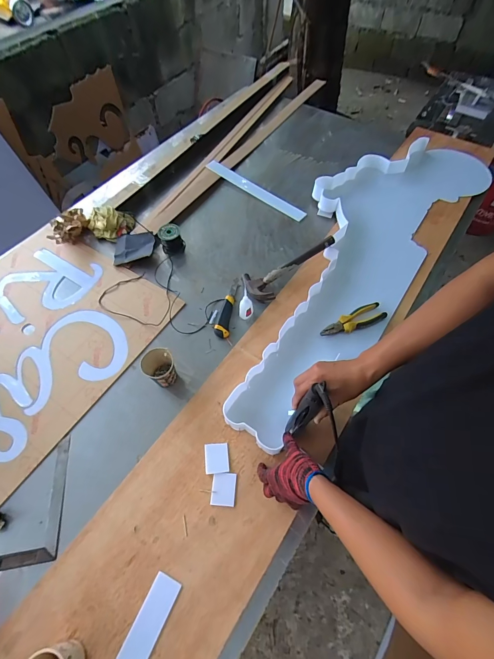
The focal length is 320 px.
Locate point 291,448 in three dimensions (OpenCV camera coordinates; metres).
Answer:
(0.088, 0.238, 0.639)

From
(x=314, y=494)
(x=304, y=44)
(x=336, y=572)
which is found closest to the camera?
(x=314, y=494)

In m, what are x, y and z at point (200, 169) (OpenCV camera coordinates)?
(-0.180, -0.624, 1.246)

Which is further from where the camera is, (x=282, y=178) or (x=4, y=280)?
(x=282, y=178)

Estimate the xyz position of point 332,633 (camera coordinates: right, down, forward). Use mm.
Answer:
(301, 1072, 1130)

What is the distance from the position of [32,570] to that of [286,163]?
146.8cm

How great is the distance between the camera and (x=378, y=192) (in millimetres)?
1225

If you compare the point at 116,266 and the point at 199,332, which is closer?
the point at 199,332

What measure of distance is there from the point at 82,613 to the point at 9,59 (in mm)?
1934

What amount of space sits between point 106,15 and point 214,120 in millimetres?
728

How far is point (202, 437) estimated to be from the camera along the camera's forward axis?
2.395 ft

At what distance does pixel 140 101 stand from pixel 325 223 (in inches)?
60.19

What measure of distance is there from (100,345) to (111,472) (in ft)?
1.10

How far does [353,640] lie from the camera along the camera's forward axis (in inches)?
43.96

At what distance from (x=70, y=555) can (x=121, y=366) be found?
0.41 metres

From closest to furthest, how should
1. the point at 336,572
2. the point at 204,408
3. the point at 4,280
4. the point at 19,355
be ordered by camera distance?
the point at 204,408, the point at 19,355, the point at 4,280, the point at 336,572

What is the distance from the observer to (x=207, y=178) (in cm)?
123.3

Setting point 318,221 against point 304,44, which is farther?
point 304,44

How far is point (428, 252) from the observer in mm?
1020

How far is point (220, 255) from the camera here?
1044 millimetres

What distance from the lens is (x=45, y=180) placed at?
64.06 inches

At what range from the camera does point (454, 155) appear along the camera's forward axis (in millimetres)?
1295

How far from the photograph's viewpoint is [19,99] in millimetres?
1418
